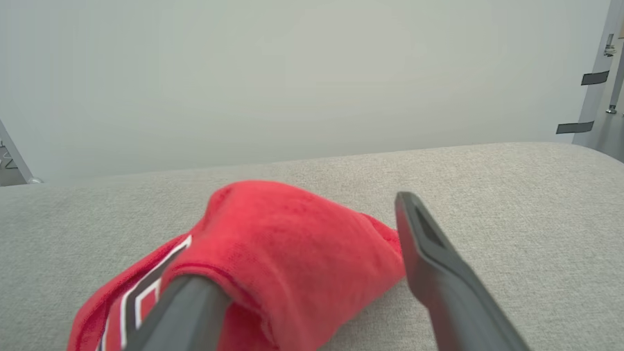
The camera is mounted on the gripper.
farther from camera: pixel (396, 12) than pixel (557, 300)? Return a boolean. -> true
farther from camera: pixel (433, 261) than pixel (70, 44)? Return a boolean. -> false
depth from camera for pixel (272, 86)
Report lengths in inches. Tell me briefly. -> The camera is 24.8 inches from pixel (272, 86).
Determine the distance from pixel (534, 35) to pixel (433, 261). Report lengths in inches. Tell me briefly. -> It comes to 24.9 inches.
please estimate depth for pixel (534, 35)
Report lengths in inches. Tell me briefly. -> Roughly 21.6 inches.
